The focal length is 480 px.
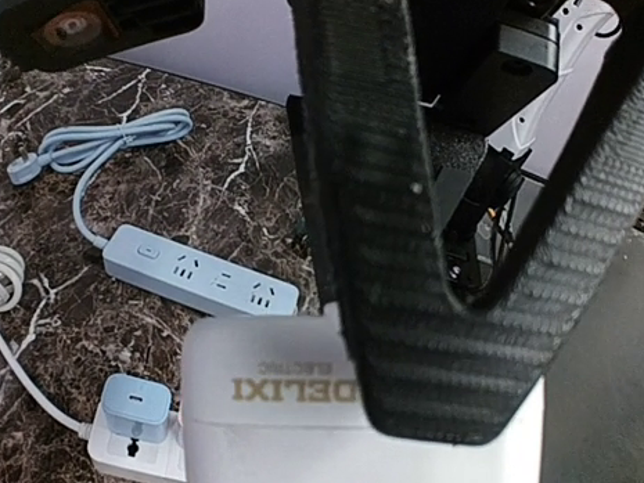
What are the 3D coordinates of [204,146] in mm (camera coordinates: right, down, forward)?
(-141, -114, 551)

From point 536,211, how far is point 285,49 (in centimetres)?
67.9

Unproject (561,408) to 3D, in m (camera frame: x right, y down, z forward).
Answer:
(0.251, 0.176, 0.434)

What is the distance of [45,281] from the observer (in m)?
0.37

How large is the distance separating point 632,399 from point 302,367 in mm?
585

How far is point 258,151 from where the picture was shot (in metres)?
0.57

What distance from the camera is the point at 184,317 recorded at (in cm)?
39.2

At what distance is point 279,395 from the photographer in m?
0.06

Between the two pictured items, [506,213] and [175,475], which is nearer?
[175,475]

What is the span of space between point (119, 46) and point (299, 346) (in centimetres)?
9.5

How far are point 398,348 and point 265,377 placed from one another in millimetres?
27

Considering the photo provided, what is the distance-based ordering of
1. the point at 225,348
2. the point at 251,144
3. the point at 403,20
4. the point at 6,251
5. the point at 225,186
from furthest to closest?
the point at 251,144, the point at 225,186, the point at 6,251, the point at 225,348, the point at 403,20

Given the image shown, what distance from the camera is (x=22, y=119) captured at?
49.2cm

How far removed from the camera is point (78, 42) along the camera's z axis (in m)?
0.10

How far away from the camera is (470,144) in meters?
0.15

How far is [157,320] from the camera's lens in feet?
1.25

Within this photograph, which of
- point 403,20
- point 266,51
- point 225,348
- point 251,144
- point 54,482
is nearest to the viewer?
point 403,20

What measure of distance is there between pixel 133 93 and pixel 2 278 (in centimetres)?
35.0

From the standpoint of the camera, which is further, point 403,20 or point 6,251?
point 6,251

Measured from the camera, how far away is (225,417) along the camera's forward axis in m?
0.06

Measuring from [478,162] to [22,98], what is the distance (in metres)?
0.60

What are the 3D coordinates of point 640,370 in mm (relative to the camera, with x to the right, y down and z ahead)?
(418, 167, 511)

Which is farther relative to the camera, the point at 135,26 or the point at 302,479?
the point at 135,26
